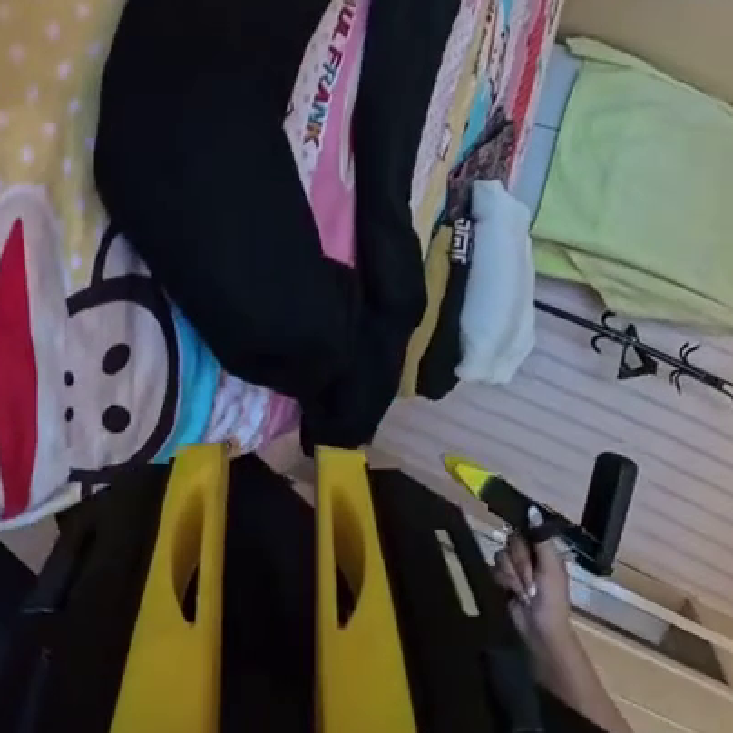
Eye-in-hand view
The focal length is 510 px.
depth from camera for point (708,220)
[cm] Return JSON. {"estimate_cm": 160}
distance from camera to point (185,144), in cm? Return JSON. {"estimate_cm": 21}
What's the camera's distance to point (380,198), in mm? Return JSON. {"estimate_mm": 472}
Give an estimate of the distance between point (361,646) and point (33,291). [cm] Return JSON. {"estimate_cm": 20}
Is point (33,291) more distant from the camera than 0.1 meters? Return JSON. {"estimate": true}
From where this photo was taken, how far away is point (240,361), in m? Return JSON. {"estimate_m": 0.31}
